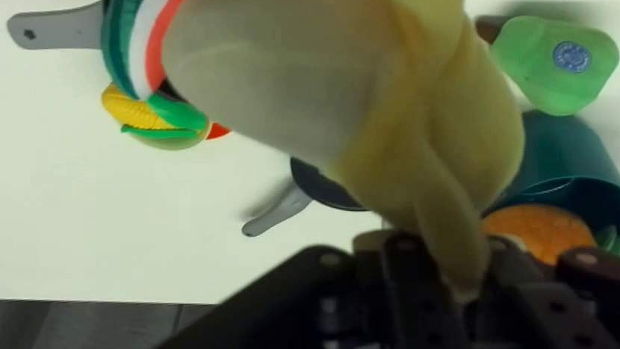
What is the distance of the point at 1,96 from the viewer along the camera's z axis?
18.78 inches

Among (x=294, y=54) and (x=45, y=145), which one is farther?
(x=45, y=145)

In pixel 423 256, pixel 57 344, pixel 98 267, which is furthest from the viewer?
pixel 57 344

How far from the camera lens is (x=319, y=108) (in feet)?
0.41

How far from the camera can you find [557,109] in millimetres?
385

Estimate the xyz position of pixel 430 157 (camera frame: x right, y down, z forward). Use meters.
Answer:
(0.028, -0.004, 0.125)

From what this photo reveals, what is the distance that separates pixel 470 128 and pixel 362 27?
0.117 feet

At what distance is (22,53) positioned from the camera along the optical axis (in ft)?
1.45

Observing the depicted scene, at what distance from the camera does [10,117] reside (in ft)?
1.62

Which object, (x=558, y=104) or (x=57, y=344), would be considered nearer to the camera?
(x=558, y=104)

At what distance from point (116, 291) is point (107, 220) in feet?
0.45

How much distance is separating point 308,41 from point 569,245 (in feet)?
1.06

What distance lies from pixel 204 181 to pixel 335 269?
43.1 centimetres

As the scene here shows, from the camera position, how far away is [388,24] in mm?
128

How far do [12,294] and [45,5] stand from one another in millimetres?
454

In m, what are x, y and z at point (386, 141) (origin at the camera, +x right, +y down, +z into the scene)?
(0.018, -0.008, 0.126)

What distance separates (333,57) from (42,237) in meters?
0.59

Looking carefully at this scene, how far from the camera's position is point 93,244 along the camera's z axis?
24.49 inches

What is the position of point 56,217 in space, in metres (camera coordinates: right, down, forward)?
(-0.272, 0.046, 0.592)

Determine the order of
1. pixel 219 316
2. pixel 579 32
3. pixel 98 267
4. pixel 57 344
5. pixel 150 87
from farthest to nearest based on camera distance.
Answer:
pixel 57 344, pixel 98 267, pixel 579 32, pixel 150 87, pixel 219 316

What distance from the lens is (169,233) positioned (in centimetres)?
59.5

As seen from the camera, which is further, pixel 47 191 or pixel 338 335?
pixel 47 191

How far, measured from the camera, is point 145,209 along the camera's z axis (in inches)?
22.47
